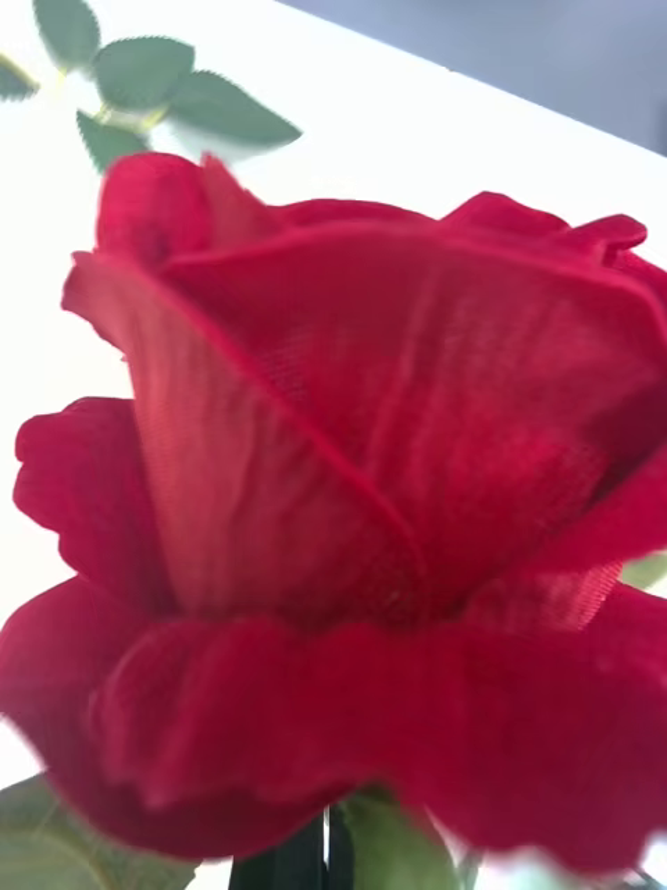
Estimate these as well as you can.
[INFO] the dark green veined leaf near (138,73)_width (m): 0.044
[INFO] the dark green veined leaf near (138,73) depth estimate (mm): 239
